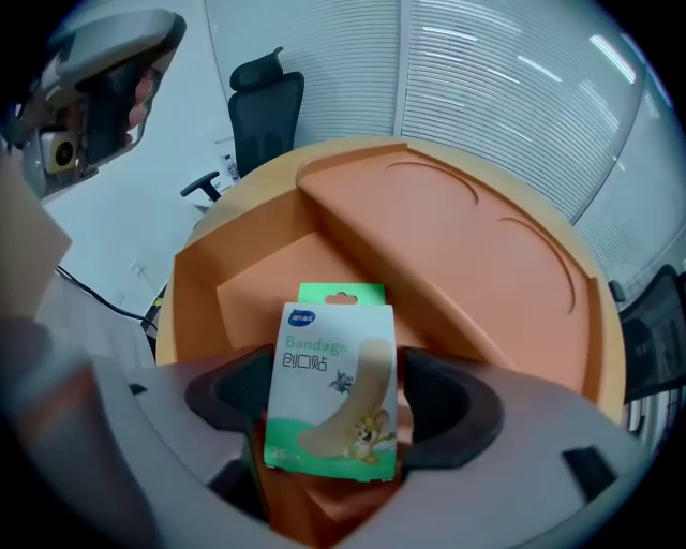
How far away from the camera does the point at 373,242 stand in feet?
0.28

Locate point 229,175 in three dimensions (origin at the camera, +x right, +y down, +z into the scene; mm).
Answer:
(-890, -758, 1024)

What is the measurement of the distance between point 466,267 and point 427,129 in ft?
2.75

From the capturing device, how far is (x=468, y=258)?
7.5cm

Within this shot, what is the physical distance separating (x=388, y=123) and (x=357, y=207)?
0.84m

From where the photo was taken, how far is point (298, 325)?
87 mm

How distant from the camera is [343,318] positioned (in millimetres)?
87

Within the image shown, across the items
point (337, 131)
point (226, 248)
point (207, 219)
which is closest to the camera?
point (226, 248)

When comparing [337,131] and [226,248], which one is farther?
[337,131]

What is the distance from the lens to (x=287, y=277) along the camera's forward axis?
145mm

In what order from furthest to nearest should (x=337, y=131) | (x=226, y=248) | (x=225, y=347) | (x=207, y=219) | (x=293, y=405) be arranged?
(x=337, y=131)
(x=207, y=219)
(x=226, y=248)
(x=225, y=347)
(x=293, y=405)

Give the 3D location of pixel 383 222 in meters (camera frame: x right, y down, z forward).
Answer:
(0.024, -0.029, 0.092)

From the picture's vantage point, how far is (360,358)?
0.07m

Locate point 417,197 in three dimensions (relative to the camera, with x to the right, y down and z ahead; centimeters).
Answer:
(5.5, -5.3, 10.6)

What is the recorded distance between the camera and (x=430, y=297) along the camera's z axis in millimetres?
68

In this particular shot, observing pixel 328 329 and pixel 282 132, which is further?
pixel 282 132

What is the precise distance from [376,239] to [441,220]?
0.05 metres

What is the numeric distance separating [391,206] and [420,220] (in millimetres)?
21

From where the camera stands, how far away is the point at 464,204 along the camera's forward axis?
102 millimetres

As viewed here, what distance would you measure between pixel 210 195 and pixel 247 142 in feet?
1.22

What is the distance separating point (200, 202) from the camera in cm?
92.4

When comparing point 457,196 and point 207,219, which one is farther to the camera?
point 207,219

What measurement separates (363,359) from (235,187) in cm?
38.3
